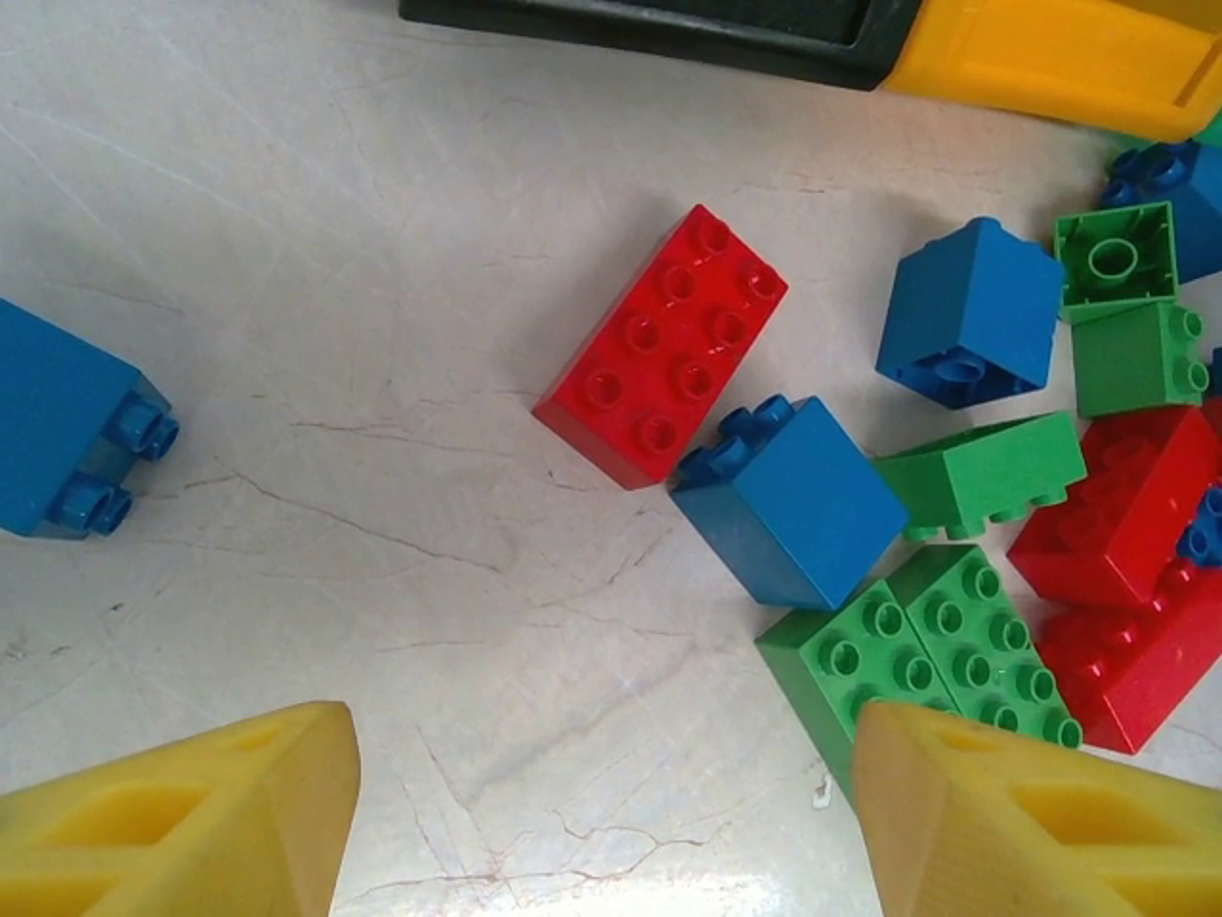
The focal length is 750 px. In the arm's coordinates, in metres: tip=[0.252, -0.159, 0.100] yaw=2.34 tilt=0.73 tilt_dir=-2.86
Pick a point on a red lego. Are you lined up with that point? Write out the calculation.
Red lego: at (631, 402)
Where the gripper would land if lowered straight down: (462, 680)
Error right in the picture ≈ 0.032 m
Error up in the picture ≈ 0.061 m
Picture right, in the arm's axes = (cos(yaw), sin(yaw)) = (cos(2.34), sin(2.34)) = (-0.696, 0.718)
Picture up, in the arm's axes = (-sin(yaw), cos(yaw)) = (-0.718, -0.696)
Move = error right · picture right + error up · picture up = 0.032 · (-0.696, 0.718) + 0.061 · (-0.718, -0.696) = (-0.066, -0.019) m
Goal = tip + move = (0.252, -0.159) + (-0.066, -0.019) = (0.186, -0.178) m
Length of the move = √((-0.066)² + (-0.019)²) = 0.069 m
Lined up (within 0.02 m)? 0.069 ≥ 0.02, so no
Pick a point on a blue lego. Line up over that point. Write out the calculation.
Blue lego: at (83, 415)
Where the gripper would land if lowered straight down: (462, 680)
Error right in the picture ≈ -0.071 m
Error up in the picture ≈ 0.048 m
Picture right, in the arm's axes = (cos(yaw), sin(yaw)) = (cos(2.34), sin(2.34)) = (-0.696, 0.718)
Picture up, in the arm's axes = (-sin(yaw), cos(yaw)) = (-0.718, -0.696)
Move = error right · picture right + error up · picture up = -0.071 · (-0.696, 0.718) + 0.048 · (-0.718, -0.696) = (0.015, -0.084) m
Goal = tip + move = (0.252, -0.159) + (0.015, -0.084) = (0.267, -0.243) m
Length of the move = √(0.015² + (-0.084)²) = 0.085 m
Lined up before moving (within 0.02 m)? 0.085 ≥ 0.02, so no
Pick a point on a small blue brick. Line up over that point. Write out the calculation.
Small blue brick: at (969, 329)
Where the gripper would land if lowered straight down: (462, 680)
Error right in the picture ≈ 0.120 m
Error up in the picture ≈ 0.085 m
Picture right, in the arm's axes = (cos(yaw), sin(yaw)) = (cos(2.34), sin(2.34)) = (-0.696, 0.718)
Picture up, in the arm's axes = (-sin(yaw), cos(yaw)) = (-0.718, -0.696)
Move = error right · picture right + error up · picture up = 0.120 · (-0.696, 0.718) + 0.085 · (-0.718, -0.696) = (-0.145, 0.027) m
Goal = tip + move = (0.252, -0.159) + (-0.145, 0.027) = (0.107, -0.132) m
Length of the move = √((-0.145)² + 0.027²) = 0.147 m
Lined up before moving (within 0.02 m)? 0.147 ≥ 0.02, so no
